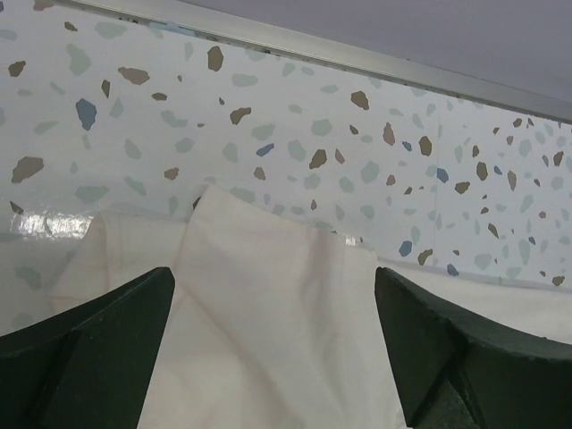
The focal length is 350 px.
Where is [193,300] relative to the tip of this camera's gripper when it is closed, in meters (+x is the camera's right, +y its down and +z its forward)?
(-0.065, 0.037, 0.109)

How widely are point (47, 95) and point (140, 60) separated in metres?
0.067

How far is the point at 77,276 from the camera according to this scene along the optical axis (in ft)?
0.771

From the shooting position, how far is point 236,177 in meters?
0.271

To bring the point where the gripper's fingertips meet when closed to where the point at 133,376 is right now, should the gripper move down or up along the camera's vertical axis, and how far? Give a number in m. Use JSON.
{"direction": "down", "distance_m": 0.026}

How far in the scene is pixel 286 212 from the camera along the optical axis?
0.926ft

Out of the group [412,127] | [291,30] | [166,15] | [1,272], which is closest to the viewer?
[1,272]

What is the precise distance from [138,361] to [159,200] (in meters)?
0.160

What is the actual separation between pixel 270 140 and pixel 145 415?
222 mm

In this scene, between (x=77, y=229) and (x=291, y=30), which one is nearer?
(x=77, y=229)

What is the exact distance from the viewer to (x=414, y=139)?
323 millimetres

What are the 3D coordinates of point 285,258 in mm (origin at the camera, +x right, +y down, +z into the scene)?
(-5, 33, 280)

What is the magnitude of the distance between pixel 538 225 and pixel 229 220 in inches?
12.83

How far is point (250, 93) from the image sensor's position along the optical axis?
0.912 feet

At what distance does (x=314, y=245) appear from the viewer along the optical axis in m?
0.288

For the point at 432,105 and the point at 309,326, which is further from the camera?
the point at 432,105

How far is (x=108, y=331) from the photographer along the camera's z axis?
0.310 ft

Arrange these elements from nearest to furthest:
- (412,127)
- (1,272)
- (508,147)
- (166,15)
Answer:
1. (1,272)
2. (166,15)
3. (412,127)
4. (508,147)

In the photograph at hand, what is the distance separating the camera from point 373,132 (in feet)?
1.018

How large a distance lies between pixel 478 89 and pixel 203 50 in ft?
0.892

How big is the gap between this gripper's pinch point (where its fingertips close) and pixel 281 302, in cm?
13.6

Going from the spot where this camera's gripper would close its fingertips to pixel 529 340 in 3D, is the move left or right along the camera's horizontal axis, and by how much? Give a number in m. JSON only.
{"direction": "right", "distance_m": 0.059}

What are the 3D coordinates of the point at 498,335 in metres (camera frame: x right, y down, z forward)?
(0.046, 0.026, 0.076)

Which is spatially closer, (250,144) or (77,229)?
(77,229)

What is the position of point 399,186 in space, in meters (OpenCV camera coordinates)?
(0.097, -0.028, 0.316)

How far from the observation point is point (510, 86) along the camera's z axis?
1.195 ft

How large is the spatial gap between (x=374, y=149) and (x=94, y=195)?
8.94 inches
